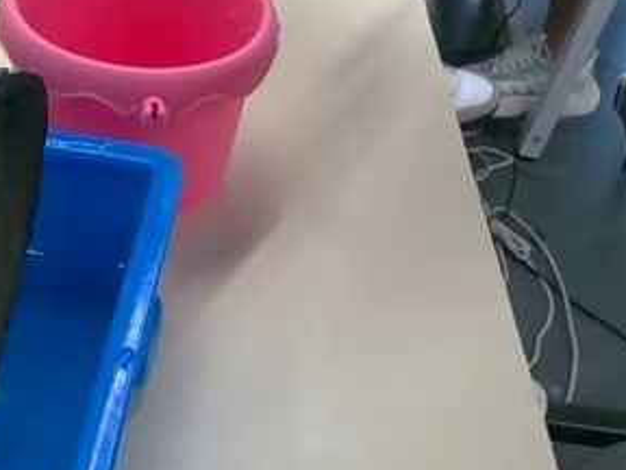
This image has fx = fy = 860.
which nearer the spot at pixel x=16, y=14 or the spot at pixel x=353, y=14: the spot at pixel x=16, y=14
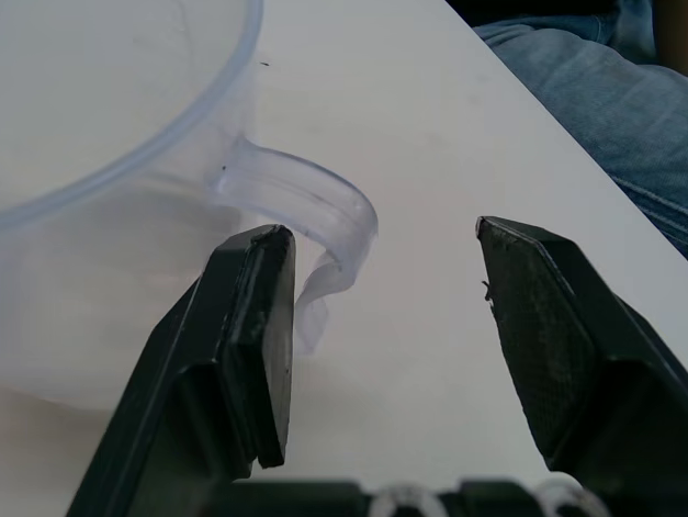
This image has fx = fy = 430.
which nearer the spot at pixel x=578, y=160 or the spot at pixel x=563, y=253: the spot at pixel x=563, y=253
